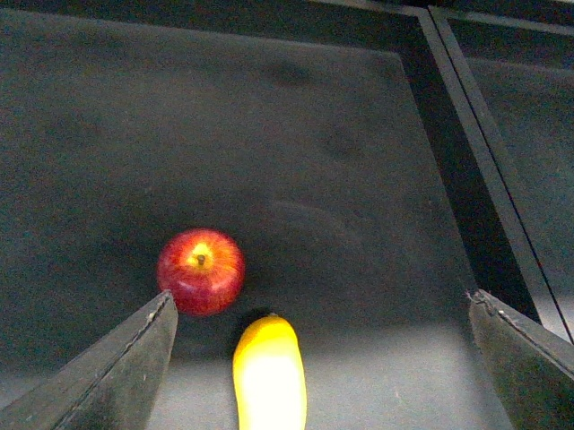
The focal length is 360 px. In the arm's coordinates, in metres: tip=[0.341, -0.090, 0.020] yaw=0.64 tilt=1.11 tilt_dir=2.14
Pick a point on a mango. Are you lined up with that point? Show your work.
Mango: pixel (270, 377)
Where the gripper would land if it went straight down: (254, 395)
Gap right in the image ≈ 0.011 m
Gap up in the image ≈ 0.013 m
Image right, in the arm's axes = (cos(yaw), sin(yaw)) = (cos(0.64), sin(0.64)) = (0.802, 0.597)
Image up, in the arm's axes = (-sin(yaw), cos(yaw)) = (-0.597, 0.802)
Move = gap right × image right + gap up × image up = 0.011 × (0.802, 0.597) + 0.013 × (-0.597, 0.802) = (0.001, 0.017) m
New position = tip + move = (0.341, -0.090) + (0.001, 0.017) = (0.342, -0.073) m
Length of the move = √(0.001² + 0.017²) = 0.017 m
Lined up (within 0.02 m)? 0.017 < 0.02, so yes
